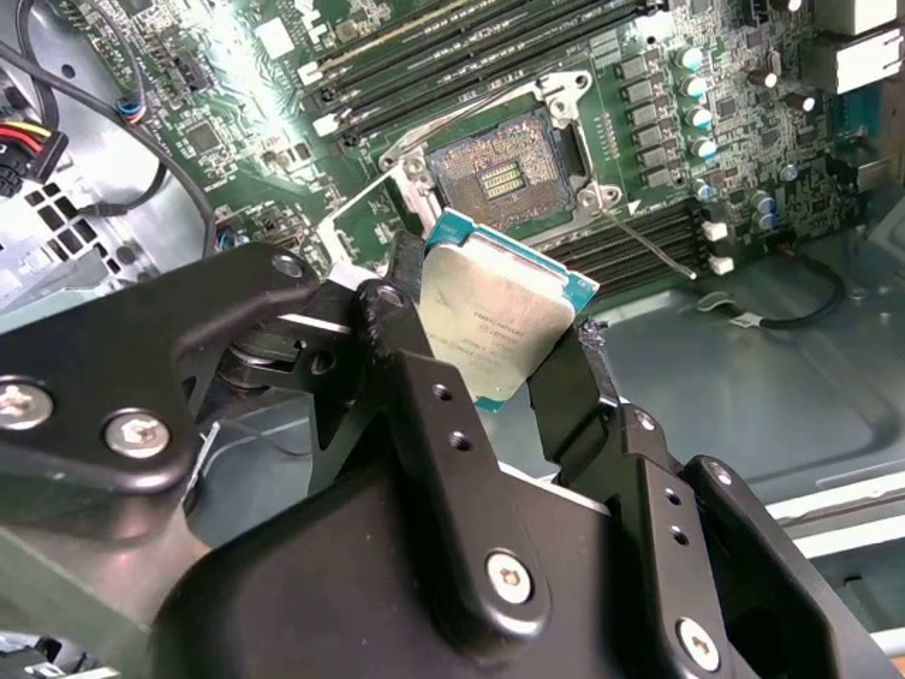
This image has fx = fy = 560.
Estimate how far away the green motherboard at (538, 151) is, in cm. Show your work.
Actual size ≈ 31.5 cm
Endpoints: (170, 151), (843, 151)
Apparent size = 843 − 170 = 673 px
Distance from the camera = focal length × actual size ÷ apparent size = 560 × 31.5 ÷ 673 = 26.2 cm
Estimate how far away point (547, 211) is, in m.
0.276
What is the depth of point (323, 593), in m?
0.058
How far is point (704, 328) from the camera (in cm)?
27.5
